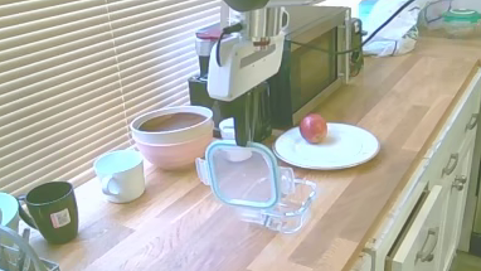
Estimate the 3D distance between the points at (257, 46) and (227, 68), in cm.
7.8
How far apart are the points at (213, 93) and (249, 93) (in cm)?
9.0
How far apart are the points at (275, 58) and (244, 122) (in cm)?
11.8
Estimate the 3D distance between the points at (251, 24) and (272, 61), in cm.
11.7
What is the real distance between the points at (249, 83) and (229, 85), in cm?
6.7
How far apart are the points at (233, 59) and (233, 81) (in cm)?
3.0
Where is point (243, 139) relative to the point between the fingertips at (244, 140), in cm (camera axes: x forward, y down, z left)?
-0.9, -0.2, 0.2
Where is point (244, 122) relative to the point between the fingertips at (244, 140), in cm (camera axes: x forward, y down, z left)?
-2.8, -2.7, -0.1
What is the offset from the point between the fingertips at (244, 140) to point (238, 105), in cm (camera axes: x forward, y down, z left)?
-4.1, -5.3, 0.8
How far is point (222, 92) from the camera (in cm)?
66.9
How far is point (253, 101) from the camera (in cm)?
77.2
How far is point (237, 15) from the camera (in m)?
0.680
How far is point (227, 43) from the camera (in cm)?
66.0
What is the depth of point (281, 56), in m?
0.819
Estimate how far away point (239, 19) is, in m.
0.681
